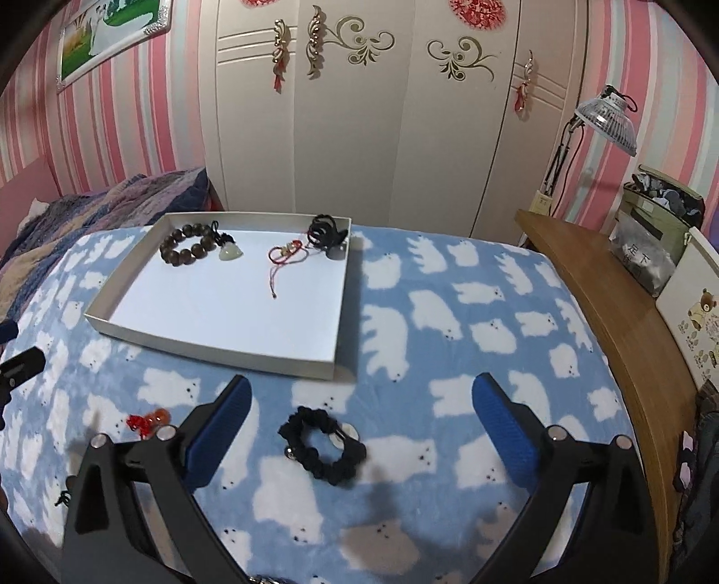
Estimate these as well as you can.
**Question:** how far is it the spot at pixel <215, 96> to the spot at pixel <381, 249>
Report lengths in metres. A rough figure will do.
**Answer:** Around 0.96 metres

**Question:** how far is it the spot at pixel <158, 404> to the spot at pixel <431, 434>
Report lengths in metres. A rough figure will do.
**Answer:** Around 0.26 metres

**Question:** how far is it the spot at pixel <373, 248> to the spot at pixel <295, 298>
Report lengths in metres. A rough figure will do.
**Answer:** Around 0.14 metres

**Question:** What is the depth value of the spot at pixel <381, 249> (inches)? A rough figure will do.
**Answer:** Around 16 inches

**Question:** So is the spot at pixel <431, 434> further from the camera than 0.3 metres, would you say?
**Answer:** No

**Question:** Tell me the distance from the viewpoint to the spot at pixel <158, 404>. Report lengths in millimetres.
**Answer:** Around 200 millimetres

